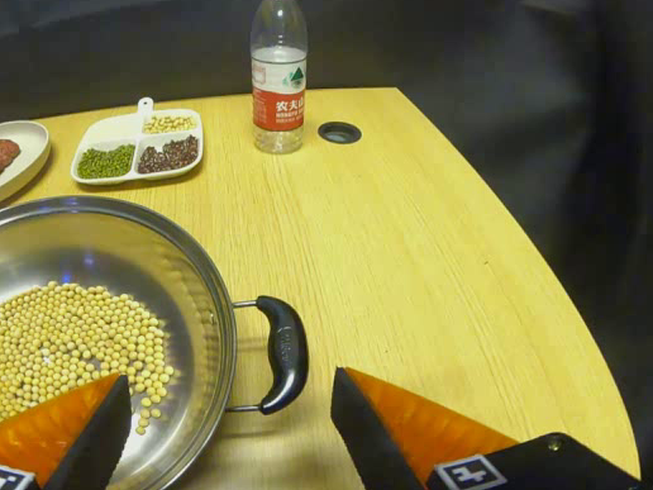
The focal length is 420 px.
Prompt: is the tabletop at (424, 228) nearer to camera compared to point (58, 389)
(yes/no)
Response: No.

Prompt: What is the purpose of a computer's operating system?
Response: It manages the computer's hardware and allows other programs to run.

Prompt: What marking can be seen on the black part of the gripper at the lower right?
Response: A black-and-white square marker

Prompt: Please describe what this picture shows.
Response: A wooden table holds a metal pot of pale round beans, a divided white dish of assorted beans or grains, a plastic bottle and part of another light-coloured dish, with the two fingers of a gripper in the foreground.

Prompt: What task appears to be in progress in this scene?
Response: The gripper appears to be handling or scooping the beans in the pot.

